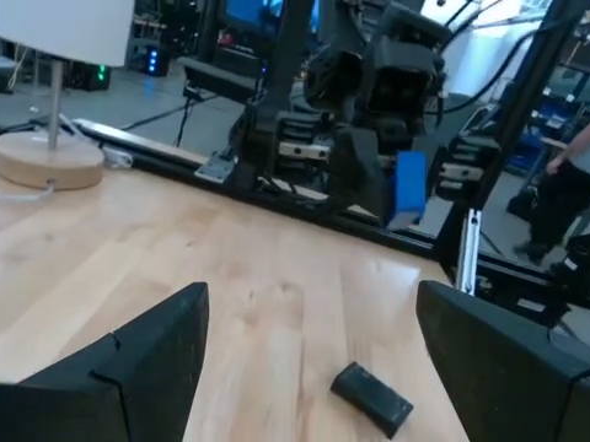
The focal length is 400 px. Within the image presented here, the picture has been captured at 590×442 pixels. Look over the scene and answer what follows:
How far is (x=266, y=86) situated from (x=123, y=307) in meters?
0.402

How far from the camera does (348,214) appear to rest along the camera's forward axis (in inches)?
28.07

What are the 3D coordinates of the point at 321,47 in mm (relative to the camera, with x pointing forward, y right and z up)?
(471, 31, 204)

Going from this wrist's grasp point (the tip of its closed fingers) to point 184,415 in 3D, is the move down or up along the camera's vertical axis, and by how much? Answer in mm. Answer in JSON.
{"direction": "down", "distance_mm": 23}

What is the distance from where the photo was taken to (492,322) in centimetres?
8.0

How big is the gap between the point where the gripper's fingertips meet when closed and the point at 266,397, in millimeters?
239

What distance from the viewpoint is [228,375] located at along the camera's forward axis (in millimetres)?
322

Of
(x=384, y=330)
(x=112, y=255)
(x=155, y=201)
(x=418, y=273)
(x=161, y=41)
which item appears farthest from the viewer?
(x=161, y=41)

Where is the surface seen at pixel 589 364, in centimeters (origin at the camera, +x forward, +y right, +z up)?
(6.4, 4.6, -2.2)

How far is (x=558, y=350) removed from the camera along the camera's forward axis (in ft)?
0.224

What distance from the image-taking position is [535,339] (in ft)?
0.238

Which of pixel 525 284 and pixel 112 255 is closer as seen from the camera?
pixel 112 255

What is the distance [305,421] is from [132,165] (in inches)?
19.94

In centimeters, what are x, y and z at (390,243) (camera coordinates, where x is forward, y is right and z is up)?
(69.1, 16.2, -3.9)

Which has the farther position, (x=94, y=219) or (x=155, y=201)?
(x=155, y=201)

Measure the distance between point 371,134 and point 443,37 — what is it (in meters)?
0.120

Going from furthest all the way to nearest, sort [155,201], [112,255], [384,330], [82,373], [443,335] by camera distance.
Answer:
[155,201]
[384,330]
[112,255]
[443,335]
[82,373]

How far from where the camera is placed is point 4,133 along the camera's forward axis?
1.860 ft

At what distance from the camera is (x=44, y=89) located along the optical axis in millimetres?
4098

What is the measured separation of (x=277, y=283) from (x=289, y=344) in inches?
4.08

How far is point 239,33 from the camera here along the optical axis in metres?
1.077

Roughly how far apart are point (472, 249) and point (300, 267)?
0.284 m

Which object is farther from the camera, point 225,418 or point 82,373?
point 225,418

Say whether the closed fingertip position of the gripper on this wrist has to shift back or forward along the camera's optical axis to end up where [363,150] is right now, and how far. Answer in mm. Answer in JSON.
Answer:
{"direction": "forward", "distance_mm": 193}

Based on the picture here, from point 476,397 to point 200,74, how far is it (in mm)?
1182

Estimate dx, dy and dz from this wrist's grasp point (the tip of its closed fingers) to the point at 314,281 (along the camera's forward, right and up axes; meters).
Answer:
(0.394, 0.019, -0.057)

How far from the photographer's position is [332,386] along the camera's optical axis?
1.121 ft
